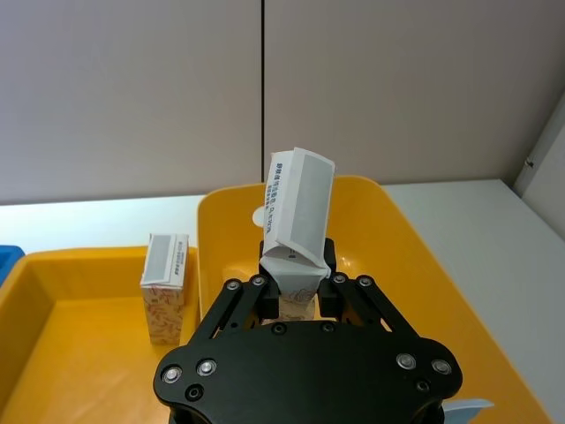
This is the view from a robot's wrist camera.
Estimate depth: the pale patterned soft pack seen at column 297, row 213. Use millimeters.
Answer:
158 millimeters
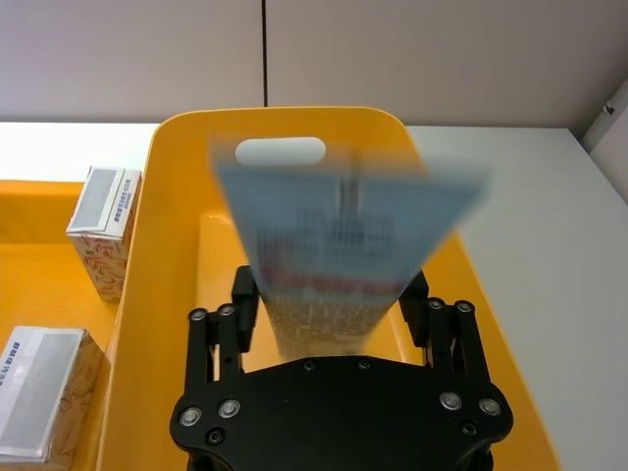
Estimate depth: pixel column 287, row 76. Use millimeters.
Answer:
458 millimeters
